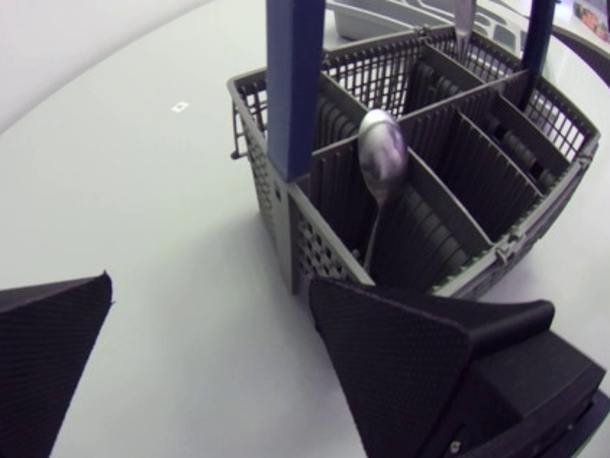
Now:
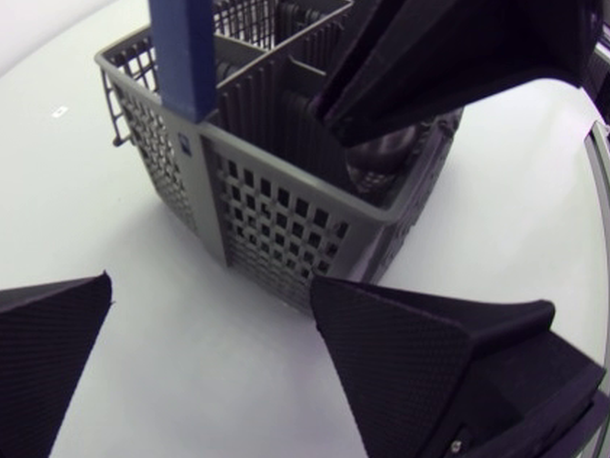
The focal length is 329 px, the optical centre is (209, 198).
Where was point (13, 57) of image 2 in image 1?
[112, 43]
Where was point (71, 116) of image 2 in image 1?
[195, 113]
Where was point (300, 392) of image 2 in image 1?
hidden
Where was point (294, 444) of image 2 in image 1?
hidden
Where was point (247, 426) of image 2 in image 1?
hidden
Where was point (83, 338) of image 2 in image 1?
on the gripper
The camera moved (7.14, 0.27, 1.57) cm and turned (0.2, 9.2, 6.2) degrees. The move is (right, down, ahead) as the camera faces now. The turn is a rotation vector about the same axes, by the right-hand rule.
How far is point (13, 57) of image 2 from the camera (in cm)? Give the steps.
In image 1: (112, 43)
Lens distortion: too large to triangulate
Depth: about 50.2 cm
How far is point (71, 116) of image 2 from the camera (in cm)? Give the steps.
In image 1: (195, 113)
Lens distortion: too large to triangulate
Depth: about 33.9 cm
